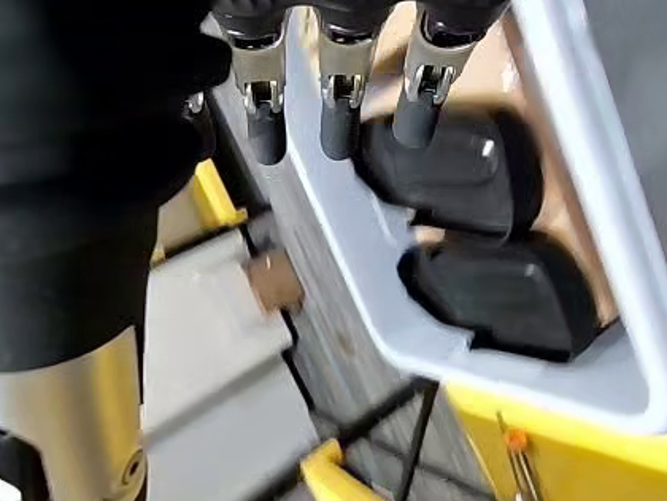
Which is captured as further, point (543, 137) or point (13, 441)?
point (543, 137)

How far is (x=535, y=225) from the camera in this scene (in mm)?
436

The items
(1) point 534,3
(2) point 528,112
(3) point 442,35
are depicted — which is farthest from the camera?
(2) point 528,112

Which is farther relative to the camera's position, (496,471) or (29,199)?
(496,471)

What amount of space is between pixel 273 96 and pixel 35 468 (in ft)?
0.36

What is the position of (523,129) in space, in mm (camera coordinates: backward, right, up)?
(-402, 148, 95)

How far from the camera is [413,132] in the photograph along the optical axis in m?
0.17

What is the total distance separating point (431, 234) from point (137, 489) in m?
0.47

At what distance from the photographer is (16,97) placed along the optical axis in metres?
0.05

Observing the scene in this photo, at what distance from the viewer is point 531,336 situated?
0.47 metres

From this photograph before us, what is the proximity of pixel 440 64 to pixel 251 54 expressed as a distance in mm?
49

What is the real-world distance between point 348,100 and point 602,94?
0.750ft

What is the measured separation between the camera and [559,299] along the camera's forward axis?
16.71 inches

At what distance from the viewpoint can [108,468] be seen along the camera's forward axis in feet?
0.25

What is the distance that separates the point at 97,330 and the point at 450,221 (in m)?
0.45

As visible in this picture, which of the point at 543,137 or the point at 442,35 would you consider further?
the point at 543,137

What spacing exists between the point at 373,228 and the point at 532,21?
319 millimetres

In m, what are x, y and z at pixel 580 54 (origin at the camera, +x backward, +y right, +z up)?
(-0.303, 0.145, 0.116)

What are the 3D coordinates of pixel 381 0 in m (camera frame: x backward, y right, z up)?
(-0.085, 0.008, 0.043)

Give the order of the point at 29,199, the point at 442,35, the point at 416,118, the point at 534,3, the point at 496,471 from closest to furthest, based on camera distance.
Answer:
the point at 29,199 < the point at 442,35 < the point at 416,118 < the point at 534,3 < the point at 496,471

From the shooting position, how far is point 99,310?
0.07 m

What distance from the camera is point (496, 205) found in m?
0.44

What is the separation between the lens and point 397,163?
0.51 metres
